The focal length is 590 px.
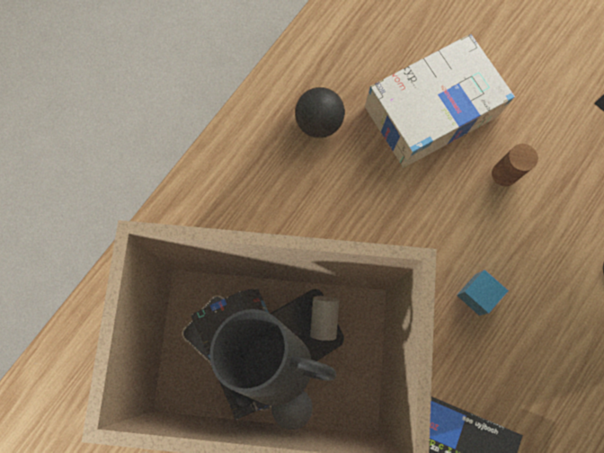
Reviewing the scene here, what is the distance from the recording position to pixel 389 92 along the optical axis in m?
0.76

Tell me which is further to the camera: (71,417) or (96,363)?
(71,417)

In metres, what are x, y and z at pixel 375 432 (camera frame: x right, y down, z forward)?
(0.089, 0.251, 0.720)

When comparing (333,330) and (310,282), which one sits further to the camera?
(310,282)

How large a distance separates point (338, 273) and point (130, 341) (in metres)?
0.24

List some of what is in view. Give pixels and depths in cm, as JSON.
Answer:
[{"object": "ball", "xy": [319, 112], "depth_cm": 75.0}, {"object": "box", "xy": [437, 100], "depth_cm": 76.0}, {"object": "cylinder", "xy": [324, 318], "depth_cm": 65.7}]

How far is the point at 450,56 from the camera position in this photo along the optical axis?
0.77m

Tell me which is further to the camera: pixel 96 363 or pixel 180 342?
pixel 180 342

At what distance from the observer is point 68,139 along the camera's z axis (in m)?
1.54

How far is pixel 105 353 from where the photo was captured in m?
0.52

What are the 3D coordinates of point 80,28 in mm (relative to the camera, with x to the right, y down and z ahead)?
(-615, -551, 1619)

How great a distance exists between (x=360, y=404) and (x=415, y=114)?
0.37 m

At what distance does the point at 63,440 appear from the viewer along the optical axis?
28.08 inches

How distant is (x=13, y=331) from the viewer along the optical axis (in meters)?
1.43

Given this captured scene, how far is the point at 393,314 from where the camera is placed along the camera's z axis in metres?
0.69

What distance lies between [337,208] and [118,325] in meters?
0.35

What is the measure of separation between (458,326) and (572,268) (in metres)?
0.17

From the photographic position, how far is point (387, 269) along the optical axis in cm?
61.2
